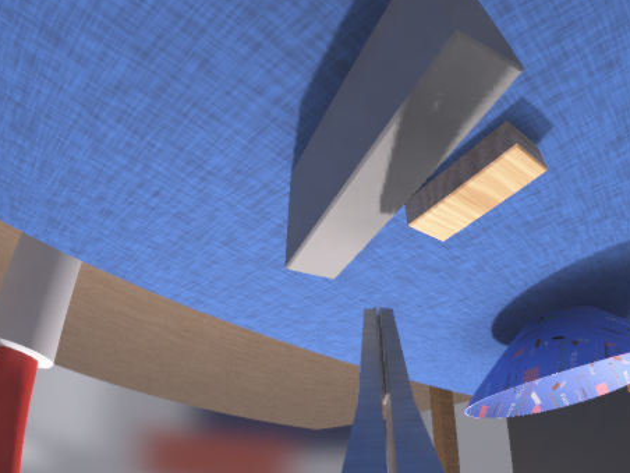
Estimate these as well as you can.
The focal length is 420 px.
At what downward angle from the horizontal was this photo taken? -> 34 deg
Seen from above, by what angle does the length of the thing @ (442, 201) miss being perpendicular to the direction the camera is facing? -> 57 deg
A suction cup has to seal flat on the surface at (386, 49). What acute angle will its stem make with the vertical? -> 90 deg
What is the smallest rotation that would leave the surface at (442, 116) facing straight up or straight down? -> 0 deg
